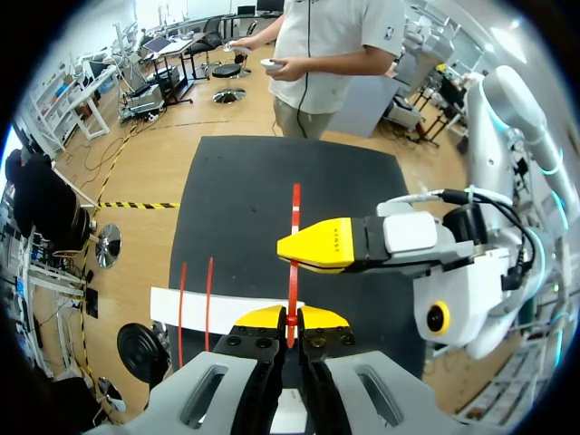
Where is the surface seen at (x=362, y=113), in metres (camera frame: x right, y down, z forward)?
(0.619, -1.008, 1.471)

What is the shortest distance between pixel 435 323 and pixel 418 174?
2108mm

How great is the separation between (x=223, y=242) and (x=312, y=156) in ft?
1.15

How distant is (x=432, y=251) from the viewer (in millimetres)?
87

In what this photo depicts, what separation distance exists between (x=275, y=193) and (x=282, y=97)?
419 millimetres

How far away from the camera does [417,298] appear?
0.448ft

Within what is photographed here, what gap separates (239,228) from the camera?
0.44 m

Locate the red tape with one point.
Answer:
[295,204]

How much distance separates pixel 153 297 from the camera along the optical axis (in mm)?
255

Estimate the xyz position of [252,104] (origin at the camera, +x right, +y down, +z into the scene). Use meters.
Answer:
(-0.449, -1.278, 1.740)

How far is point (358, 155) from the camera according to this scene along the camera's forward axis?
0.58 meters

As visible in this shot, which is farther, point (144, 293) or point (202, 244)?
point (144, 293)

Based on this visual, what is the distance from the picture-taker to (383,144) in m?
1.77

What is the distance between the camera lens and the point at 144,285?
98.8 cm

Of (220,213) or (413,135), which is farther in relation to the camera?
(413,135)

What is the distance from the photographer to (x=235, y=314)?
27.4 centimetres

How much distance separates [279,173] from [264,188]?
0.07m

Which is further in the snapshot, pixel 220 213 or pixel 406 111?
pixel 406 111
